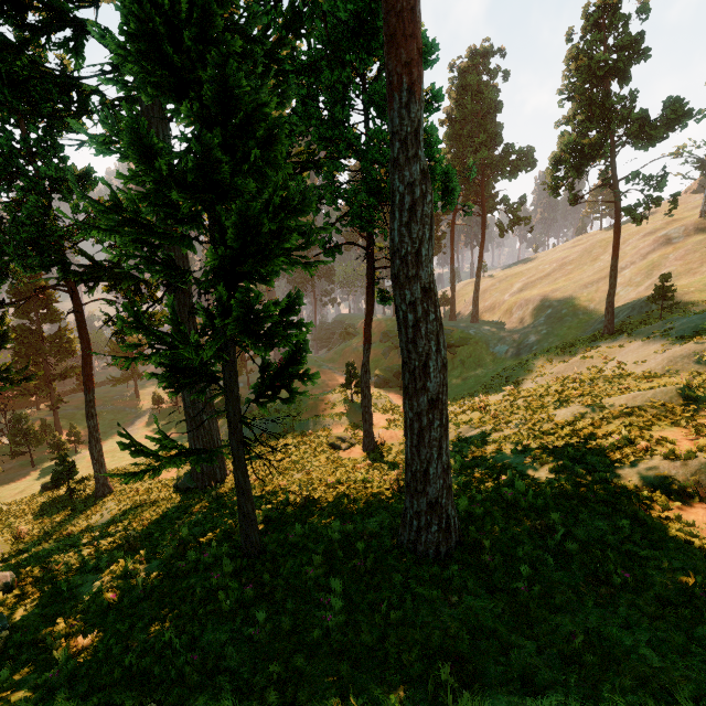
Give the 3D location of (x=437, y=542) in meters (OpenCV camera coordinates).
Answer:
(1.72, 3.85, 7.19)

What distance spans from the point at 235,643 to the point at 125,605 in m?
3.29

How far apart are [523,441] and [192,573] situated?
11110mm

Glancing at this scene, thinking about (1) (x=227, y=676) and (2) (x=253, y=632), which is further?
(2) (x=253, y=632)

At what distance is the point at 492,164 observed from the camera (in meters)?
42.9

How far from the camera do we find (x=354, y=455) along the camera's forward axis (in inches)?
792

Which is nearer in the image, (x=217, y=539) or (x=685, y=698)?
(x=685, y=698)

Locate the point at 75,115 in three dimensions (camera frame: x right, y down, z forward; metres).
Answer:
(-15.34, -13.14, 19.52)

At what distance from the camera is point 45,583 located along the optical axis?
10.0 metres

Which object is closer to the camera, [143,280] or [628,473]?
[628,473]

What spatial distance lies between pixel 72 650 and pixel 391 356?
48.0 meters

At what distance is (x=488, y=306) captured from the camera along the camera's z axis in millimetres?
60125

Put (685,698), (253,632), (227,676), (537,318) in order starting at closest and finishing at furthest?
(685,698) → (227,676) → (253,632) → (537,318)

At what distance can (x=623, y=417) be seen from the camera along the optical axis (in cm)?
1216

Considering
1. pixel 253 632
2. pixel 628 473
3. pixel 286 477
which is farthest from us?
pixel 286 477

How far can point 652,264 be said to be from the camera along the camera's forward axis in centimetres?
3991

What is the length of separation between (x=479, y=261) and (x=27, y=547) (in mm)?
54267

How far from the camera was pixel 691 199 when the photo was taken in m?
58.5

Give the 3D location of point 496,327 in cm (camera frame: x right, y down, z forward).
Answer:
(2035, -366, 4991)

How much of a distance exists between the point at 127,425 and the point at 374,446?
46230mm

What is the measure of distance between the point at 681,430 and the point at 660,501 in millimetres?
4047

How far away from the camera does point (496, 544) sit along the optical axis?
728cm

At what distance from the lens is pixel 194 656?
568 centimetres
